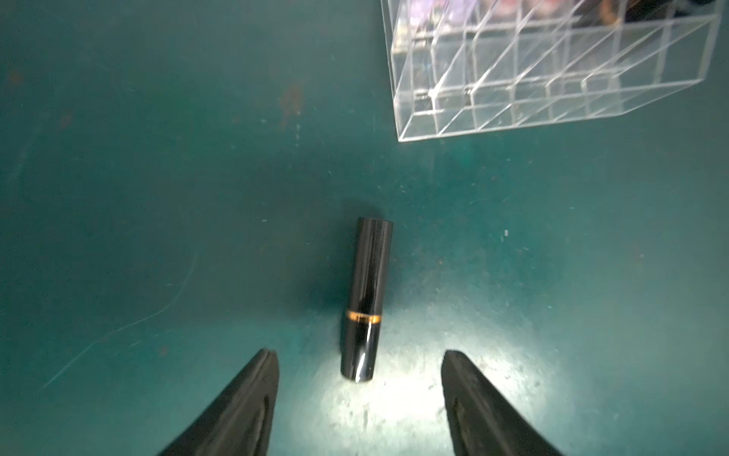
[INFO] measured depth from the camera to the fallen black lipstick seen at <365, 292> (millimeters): 129
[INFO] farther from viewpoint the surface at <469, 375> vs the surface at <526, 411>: surface at <526, 411>
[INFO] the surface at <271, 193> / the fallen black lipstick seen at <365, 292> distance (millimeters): 73
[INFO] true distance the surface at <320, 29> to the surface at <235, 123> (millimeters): 71
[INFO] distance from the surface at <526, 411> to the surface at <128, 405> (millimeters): 223
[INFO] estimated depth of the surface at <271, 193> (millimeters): 145
